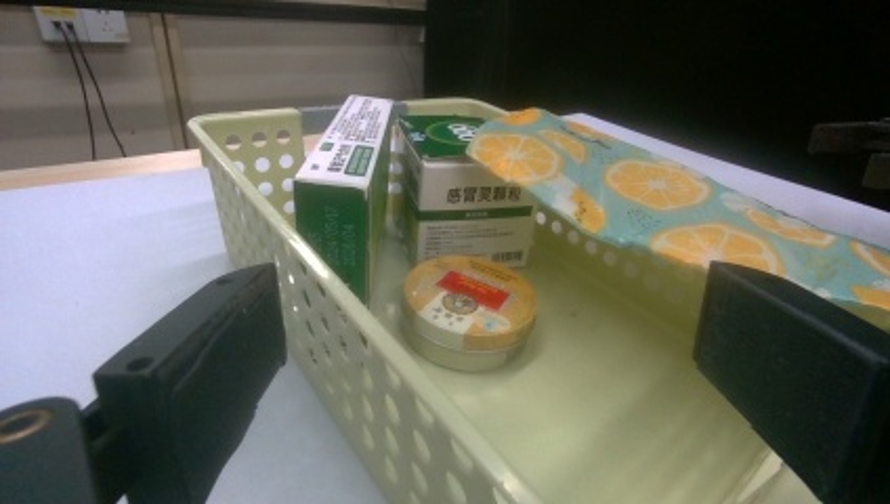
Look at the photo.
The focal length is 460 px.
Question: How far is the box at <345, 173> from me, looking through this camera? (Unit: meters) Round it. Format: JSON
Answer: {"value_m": 0.18}

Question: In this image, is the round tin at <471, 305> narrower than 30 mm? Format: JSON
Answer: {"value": false}

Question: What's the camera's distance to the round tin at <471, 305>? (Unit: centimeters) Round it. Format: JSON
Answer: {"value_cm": 23}

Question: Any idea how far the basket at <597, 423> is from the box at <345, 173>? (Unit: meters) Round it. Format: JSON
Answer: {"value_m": 0.16}

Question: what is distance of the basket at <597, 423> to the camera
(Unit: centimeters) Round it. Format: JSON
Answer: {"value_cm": 21}

